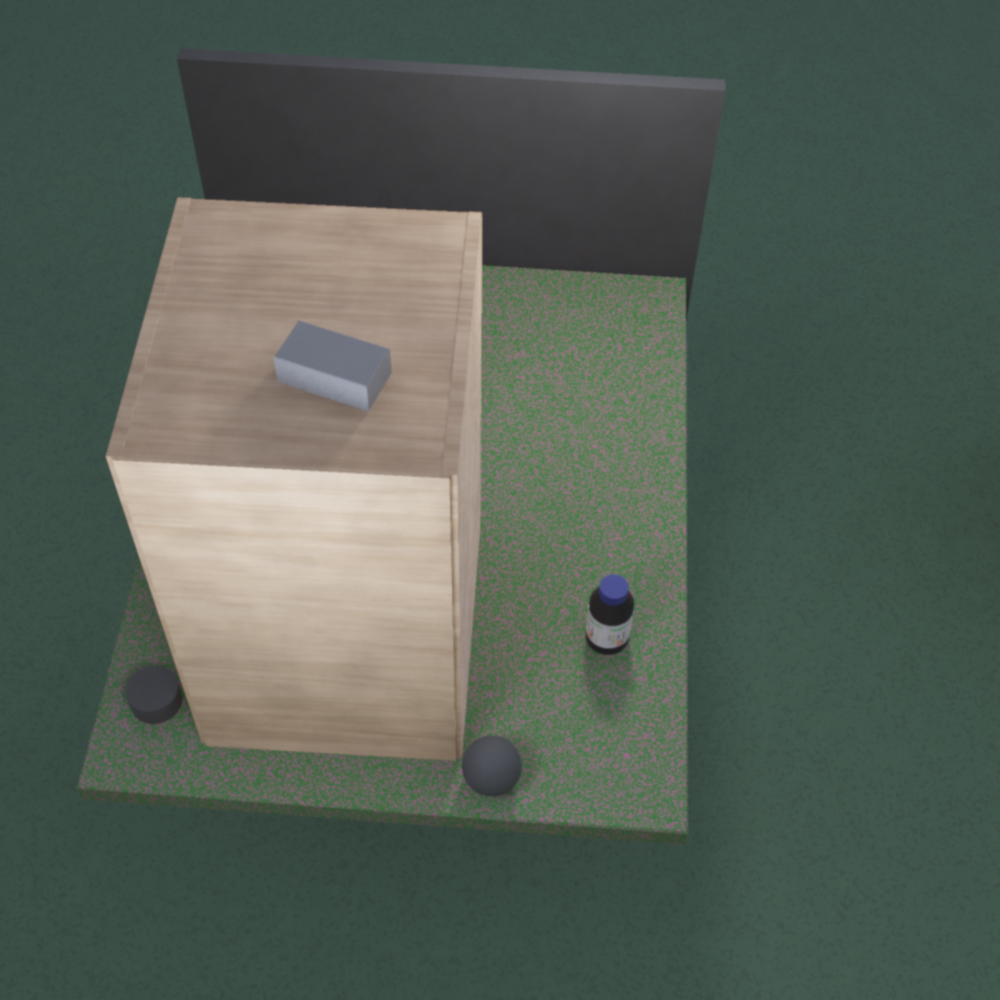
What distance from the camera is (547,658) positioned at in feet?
5.115

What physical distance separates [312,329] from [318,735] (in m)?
0.487

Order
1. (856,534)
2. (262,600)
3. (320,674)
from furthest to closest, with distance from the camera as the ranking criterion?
(856,534)
(320,674)
(262,600)

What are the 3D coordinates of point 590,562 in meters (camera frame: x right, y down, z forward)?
(0.102, 0.071, 1.634)

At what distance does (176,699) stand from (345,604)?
1.114 ft

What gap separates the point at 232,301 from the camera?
1.205 metres

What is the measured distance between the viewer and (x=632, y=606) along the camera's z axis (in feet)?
4.969

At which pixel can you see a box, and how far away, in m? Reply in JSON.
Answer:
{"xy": [333, 365], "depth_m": 1.125}

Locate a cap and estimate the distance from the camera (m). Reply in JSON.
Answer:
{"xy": [154, 694], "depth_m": 1.494}

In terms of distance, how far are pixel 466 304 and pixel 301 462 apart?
0.209 meters

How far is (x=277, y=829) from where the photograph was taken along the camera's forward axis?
2385 mm

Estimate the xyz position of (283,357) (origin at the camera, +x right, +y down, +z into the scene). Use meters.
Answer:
(-0.169, -0.111, 1.129)

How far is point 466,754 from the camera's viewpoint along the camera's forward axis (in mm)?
1439

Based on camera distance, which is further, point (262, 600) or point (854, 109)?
point (854, 109)

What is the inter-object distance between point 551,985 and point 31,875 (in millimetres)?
855

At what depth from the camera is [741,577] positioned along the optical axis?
106.00 inches

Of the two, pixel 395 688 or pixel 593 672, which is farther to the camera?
pixel 593 672

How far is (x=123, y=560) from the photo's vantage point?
269.6cm

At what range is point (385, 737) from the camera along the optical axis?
1453 millimetres
